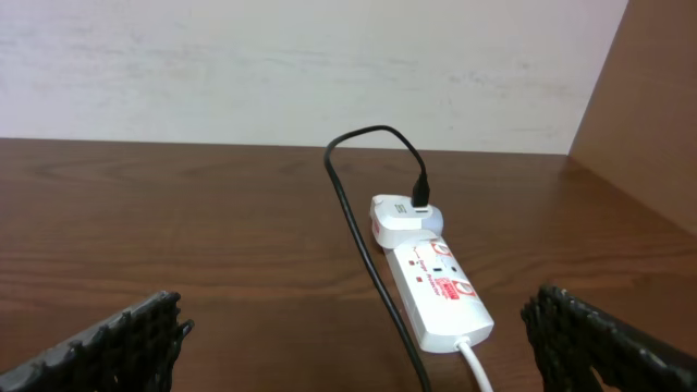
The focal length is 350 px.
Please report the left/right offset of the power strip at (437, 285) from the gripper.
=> The left/right displacement of the power strip at (437, 285) relative to the tool tip is 8.0 cm to the right.
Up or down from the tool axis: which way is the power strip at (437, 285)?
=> In the tool frame, pointing straight at the power strip at (437, 285) requires the gripper to move down.
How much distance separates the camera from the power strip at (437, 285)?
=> Looking through the camera, the power strip at (437, 285) is about 31.2 cm away.
